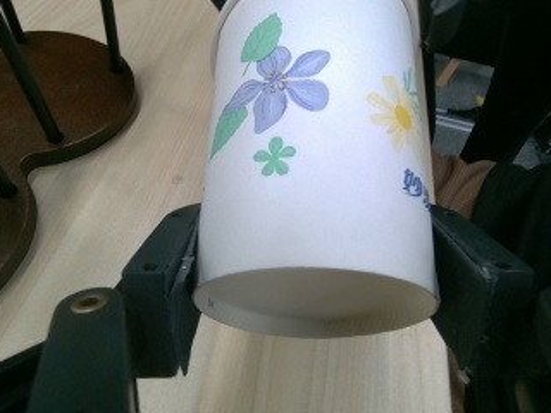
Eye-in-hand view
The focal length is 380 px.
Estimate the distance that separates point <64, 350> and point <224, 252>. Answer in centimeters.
2.7 centimeters
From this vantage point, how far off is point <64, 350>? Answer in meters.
0.053 meters
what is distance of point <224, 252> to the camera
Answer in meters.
0.064 meters
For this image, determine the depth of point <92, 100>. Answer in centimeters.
21.5 centimeters
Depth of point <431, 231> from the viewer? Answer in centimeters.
7.3 centimeters
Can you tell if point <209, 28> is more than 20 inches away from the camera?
no
